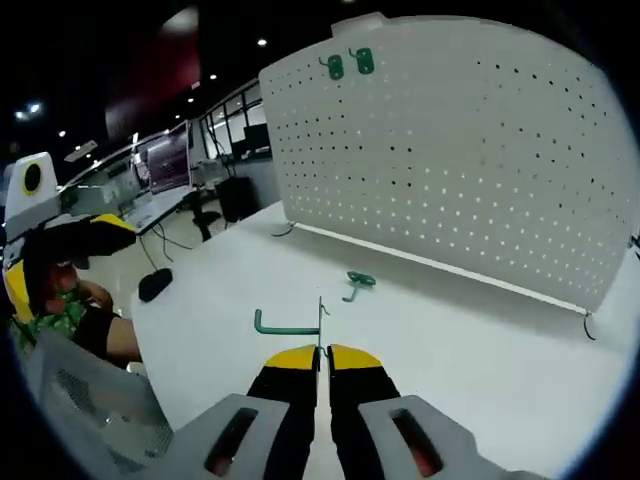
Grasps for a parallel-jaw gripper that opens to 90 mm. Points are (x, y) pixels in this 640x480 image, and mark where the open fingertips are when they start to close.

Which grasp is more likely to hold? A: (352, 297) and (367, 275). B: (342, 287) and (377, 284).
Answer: A

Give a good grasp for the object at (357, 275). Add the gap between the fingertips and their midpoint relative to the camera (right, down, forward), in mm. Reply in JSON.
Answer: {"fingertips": [[355, 269], [367, 298]], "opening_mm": 66, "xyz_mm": [55, 52, 305]}

